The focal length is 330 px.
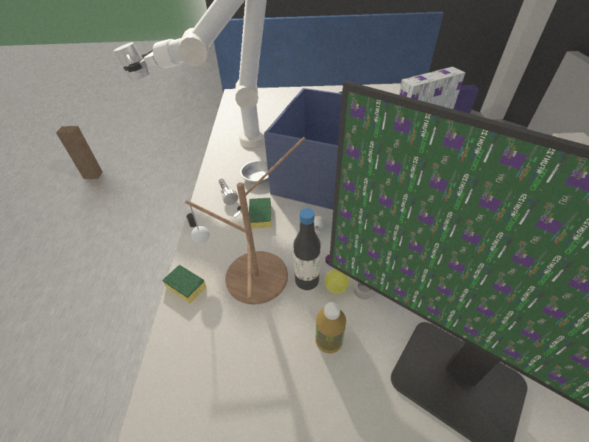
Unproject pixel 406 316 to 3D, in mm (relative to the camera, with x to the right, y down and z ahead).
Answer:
(253, 216, 758)

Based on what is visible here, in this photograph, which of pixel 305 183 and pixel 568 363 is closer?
pixel 568 363

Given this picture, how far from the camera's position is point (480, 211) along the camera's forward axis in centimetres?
40.6

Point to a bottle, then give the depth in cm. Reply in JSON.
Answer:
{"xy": [330, 328], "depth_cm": 63.7}

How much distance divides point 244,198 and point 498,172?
16.76 inches

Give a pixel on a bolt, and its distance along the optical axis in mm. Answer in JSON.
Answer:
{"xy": [228, 194], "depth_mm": 1006}

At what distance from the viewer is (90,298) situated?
71.34 inches

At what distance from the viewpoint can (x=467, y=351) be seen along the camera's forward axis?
0.592 metres

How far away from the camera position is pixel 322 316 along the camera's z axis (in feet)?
2.120

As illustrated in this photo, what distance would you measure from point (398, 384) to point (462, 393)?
0.118 meters

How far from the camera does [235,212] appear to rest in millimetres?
1013

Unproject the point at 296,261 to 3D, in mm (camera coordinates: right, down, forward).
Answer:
(4, 92, 754)

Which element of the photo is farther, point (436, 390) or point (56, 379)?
point (56, 379)

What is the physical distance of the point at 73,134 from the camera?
90.06 inches

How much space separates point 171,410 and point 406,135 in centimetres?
63.3

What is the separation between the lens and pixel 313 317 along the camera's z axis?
2.502 feet

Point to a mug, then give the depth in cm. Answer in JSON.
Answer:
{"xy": [129, 57], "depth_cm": 100.6}

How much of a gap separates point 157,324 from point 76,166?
224.3cm

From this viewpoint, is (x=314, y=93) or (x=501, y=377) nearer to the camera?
(x=501, y=377)

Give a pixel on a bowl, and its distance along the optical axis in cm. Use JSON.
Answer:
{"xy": [255, 172], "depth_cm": 114.5}

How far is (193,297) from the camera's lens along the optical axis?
794 millimetres
